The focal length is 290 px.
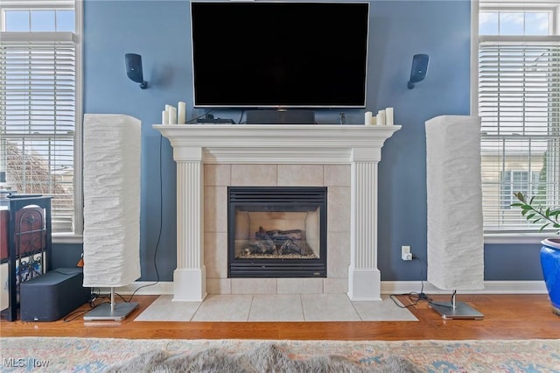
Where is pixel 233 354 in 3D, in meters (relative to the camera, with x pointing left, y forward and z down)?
(0.25, 1.51, 0.88)

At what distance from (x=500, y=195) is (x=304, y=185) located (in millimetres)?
1700

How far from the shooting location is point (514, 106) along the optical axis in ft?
7.95

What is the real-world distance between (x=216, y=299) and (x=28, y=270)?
132 centimetres

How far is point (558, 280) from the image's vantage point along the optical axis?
1961mm

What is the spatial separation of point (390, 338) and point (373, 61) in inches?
80.1

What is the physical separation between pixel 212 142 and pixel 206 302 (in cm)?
121

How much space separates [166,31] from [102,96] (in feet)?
2.47

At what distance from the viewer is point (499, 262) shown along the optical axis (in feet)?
7.88

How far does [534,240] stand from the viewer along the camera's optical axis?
240cm

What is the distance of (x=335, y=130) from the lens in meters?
2.14

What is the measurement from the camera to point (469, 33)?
2.36 metres

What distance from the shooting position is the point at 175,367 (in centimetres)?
137

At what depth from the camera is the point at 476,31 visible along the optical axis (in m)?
2.36

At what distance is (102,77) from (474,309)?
336cm

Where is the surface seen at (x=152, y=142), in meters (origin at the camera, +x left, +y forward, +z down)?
(1.05, 2.36, -0.36)

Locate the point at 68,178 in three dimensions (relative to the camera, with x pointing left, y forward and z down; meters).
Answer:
(1.78, 2.42, -0.07)

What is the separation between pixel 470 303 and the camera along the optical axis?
85.8 inches
